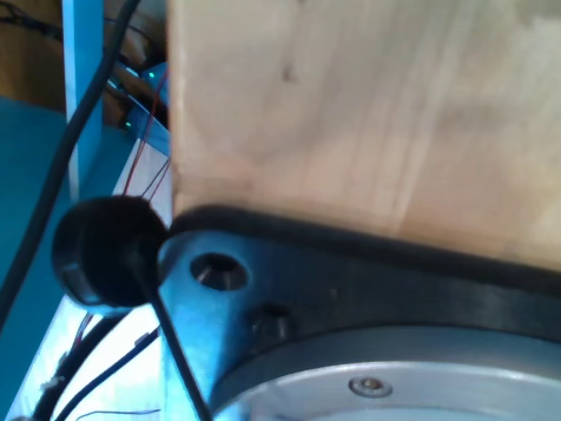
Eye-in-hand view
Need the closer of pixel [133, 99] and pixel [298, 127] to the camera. Pixel [298, 127].
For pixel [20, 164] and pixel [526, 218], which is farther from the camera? Pixel [20, 164].
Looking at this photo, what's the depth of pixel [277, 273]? 142 millimetres.
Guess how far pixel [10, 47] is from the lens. 1219 millimetres.
